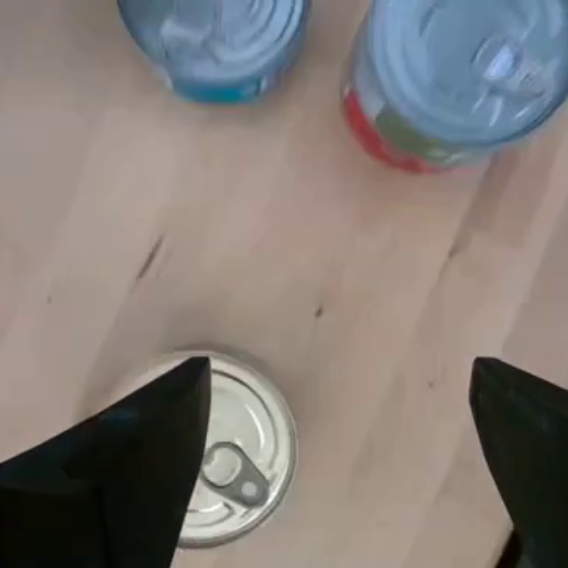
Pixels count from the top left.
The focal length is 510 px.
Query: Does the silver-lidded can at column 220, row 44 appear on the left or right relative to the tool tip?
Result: left
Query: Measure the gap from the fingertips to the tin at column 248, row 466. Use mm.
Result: about 125 mm
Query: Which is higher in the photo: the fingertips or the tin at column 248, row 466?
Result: the fingertips
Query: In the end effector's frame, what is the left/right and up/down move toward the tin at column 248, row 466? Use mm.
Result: 23 mm left and 91 mm down
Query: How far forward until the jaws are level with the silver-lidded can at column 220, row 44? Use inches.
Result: about 5.9 in
